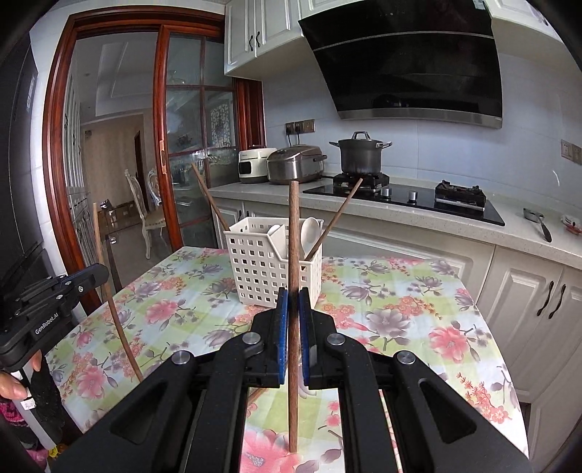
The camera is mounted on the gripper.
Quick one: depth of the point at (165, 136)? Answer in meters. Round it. 1.16m
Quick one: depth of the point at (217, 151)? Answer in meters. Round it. 1.55m
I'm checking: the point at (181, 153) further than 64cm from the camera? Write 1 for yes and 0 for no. 1
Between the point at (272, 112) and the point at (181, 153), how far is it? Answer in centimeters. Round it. 76cm
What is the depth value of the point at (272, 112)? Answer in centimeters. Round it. 154cm
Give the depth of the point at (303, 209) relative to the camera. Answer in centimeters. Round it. 90cm
